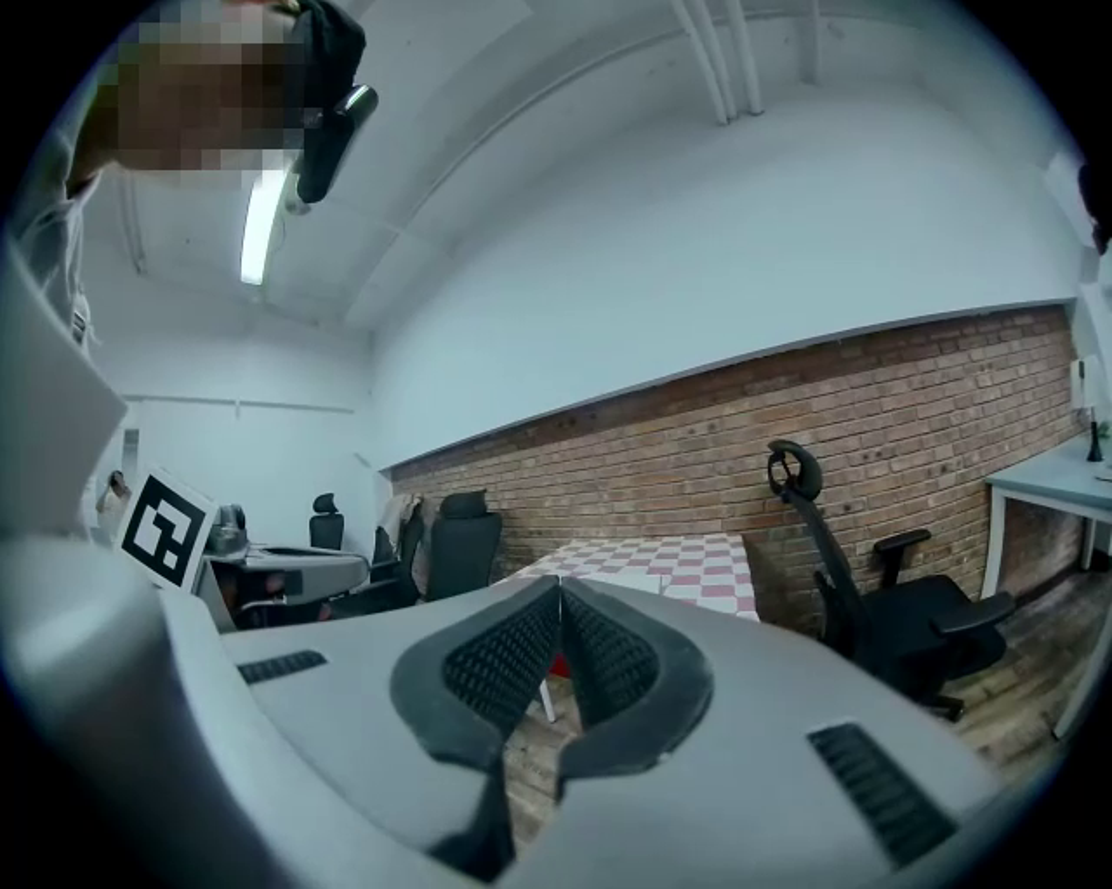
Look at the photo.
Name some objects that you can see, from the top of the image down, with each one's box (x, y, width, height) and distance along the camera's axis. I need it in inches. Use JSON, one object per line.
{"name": "black office chair", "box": [426, 491, 76, 110], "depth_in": 55.4}
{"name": "black office chair", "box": [309, 493, 35, 57], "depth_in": 72.5}
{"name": "black office chair", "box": [328, 504, 98, 116], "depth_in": 50.3}
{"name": "red checkered tablecloth", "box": [514, 533, 244, 87], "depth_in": 26.3}

